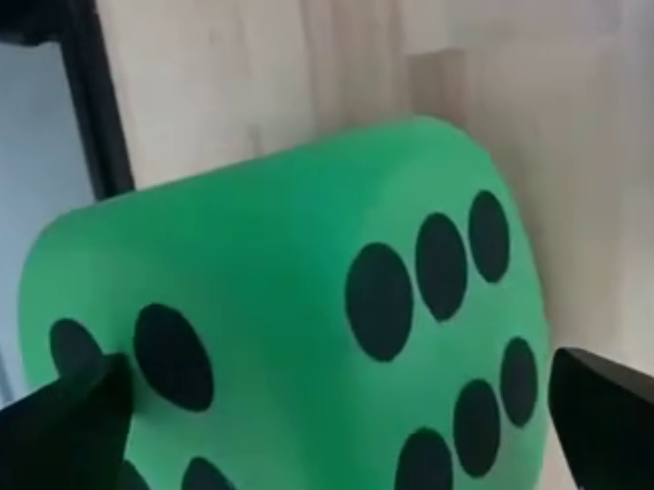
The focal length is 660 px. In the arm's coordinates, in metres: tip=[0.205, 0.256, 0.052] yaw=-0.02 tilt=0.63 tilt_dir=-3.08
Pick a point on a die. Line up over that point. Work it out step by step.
Die: at (297, 321)
Spot straight below the gripper: (358, 391)
Error right in the image ≈ -0.001 m
Error up in the image ≈ 0.019 m
Image right, in the arm's axes = (cos(yaw), sin(yaw)) = (cos(-0.02), sin(-0.02)) = (1.000, -0.020)
Image up, in the arm's axes = (-sin(yaw), cos(yaw)) = (0.020, 1.000)
Move = error right * image right + error up * image up = -0.001 * (1.000, -0.020) + 0.019 * (0.020, 1.000) = (-0.001, 0.019) m
New position = tip + move = (0.205, 0.256) + (-0.001, 0.019) = (0.204, 0.275) m
Distance to move = sqrt((-0.001)^2 + 0.019^2) = 0.019 m
Lined up to begin with (within 0.02 m)? 0.019 < 0.02, so yes
